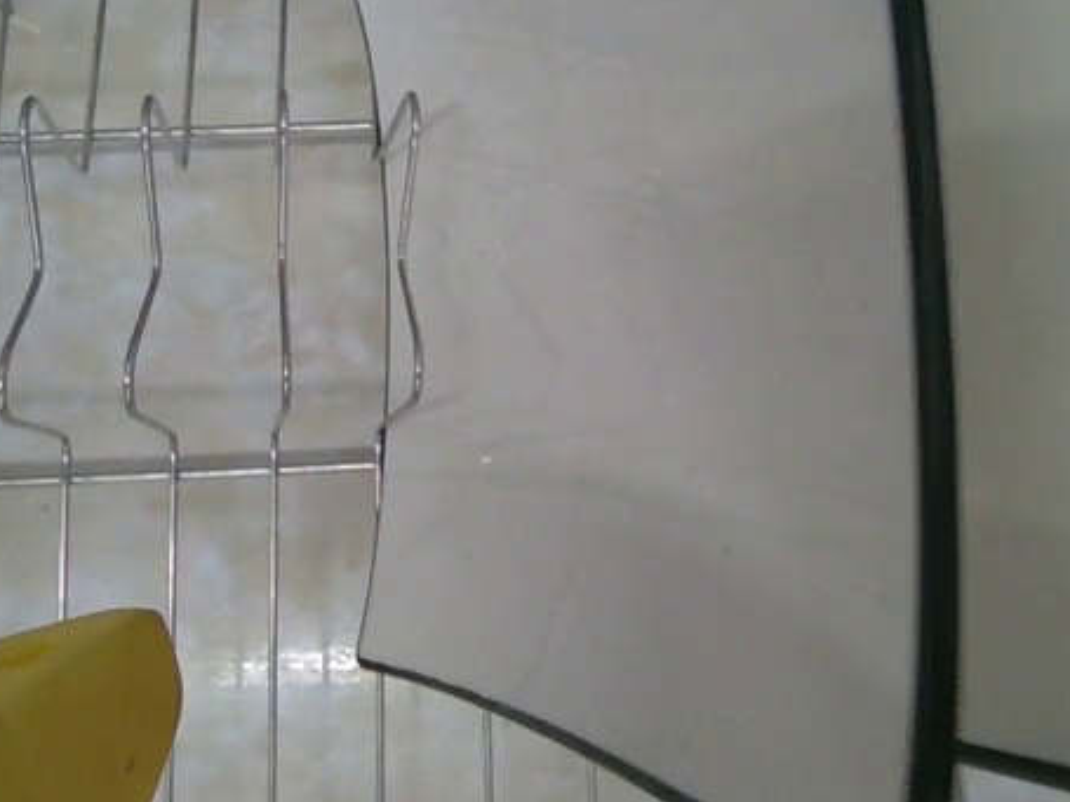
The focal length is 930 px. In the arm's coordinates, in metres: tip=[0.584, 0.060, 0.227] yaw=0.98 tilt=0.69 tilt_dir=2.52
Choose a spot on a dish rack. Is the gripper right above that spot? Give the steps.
Dish rack: pixel (139, 273)
Spot straight below the gripper: (610, 574)
Error right in the picture ≈ -0.159 m
Error up in the picture ≈ 0.099 m
Picture right, in the arm's axes = (cos(yaw), sin(yaw)) = (cos(0.98), sin(0.98)) = (0.557, 0.830)
Picture up, in the arm's axes = (-sin(yaw), cos(yaw)) = (-0.830, 0.557)
Move = error right * picture right + error up * picture up = -0.159 * (0.557, 0.830) + 0.099 * (-0.830, 0.557) = (-0.171, -0.077) m
New position = tip + move = (0.584, 0.060) + (-0.171, -0.077) = (0.413, -0.017) m
Length of the move = sqrt((-0.171)^2 + (-0.077)^2) = 0.188 m
Lined up (within 0.02 m)? 0.188 >= 0.02, so no
